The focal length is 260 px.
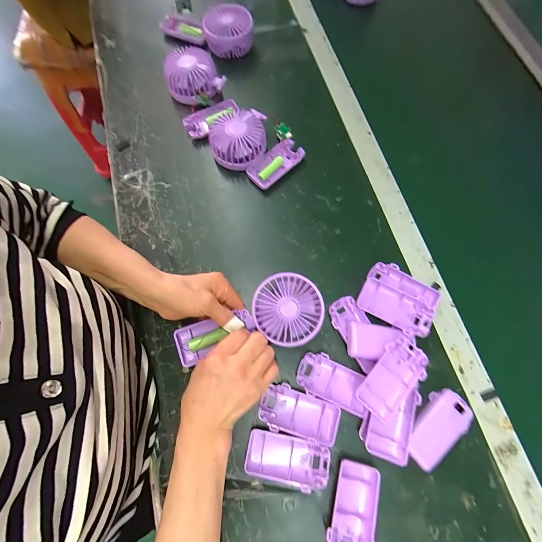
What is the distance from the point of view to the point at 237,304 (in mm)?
333

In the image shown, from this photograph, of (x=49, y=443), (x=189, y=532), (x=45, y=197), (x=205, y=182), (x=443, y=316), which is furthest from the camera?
(x=205, y=182)

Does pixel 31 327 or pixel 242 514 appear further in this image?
pixel 242 514

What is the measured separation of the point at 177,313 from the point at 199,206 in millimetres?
182

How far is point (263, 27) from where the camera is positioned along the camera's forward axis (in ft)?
1.662

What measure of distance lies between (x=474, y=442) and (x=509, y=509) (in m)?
0.071

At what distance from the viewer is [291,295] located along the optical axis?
31.2 centimetres

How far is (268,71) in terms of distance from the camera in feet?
1.667

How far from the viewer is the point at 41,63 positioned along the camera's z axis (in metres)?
0.863

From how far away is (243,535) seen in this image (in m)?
0.284

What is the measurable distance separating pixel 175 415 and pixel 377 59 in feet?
3.408

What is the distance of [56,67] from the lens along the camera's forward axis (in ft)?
2.820

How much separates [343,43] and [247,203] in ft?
2.123

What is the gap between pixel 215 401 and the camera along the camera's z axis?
246 mm

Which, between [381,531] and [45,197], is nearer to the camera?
[381,531]

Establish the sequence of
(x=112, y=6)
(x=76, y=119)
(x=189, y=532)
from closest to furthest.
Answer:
(x=189, y=532), (x=112, y=6), (x=76, y=119)

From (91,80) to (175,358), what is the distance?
103.4 centimetres

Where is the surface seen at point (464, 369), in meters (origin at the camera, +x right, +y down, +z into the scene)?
(0.254, 0.130, 0.338)

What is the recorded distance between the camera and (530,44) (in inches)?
24.28

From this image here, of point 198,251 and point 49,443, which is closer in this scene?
point 49,443

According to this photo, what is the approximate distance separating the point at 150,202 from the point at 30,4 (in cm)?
89.4

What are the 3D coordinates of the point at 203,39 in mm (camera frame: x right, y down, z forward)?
(-128, -437, 488)

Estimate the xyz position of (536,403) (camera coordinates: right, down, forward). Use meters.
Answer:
(0.491, 0.246, 0.477)
